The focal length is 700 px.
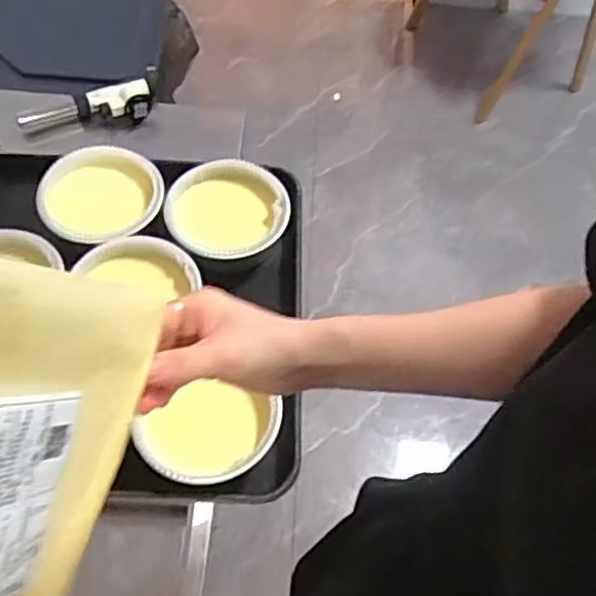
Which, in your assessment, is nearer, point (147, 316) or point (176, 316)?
point (147, 316)

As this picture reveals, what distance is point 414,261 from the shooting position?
1713 mm

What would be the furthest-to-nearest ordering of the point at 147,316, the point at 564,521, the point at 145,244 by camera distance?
the point at 145,244 > the point at 147,316 > the point at 564,521

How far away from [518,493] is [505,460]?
24mm

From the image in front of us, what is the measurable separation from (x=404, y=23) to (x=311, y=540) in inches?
62.94

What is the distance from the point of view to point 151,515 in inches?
25.53

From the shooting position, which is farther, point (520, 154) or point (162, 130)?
point (520, 154)

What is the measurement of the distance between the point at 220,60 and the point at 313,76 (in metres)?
0.288

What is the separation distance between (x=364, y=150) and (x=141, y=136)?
111.6 centimetres

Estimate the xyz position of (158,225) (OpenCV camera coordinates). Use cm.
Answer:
(-15.2, -8.0, 75.1)

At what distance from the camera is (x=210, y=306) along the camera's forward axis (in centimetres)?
44.9

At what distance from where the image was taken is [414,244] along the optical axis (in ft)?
5.712

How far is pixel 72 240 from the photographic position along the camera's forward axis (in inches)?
28.71

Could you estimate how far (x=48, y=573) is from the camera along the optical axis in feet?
1.182

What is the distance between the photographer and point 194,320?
0.448 meters

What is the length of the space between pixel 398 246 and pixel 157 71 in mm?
769

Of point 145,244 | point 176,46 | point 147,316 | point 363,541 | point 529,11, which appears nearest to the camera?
point 147,316

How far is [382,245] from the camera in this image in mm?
1730

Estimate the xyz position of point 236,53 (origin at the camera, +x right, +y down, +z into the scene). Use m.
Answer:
(-0.187, -0.739, 2.056)

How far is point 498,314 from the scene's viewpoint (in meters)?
0.473

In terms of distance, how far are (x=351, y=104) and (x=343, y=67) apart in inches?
7.02

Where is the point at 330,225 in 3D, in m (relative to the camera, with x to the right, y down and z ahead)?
(0.081, -0.186, 1.753)

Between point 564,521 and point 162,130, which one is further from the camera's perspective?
point 162,130
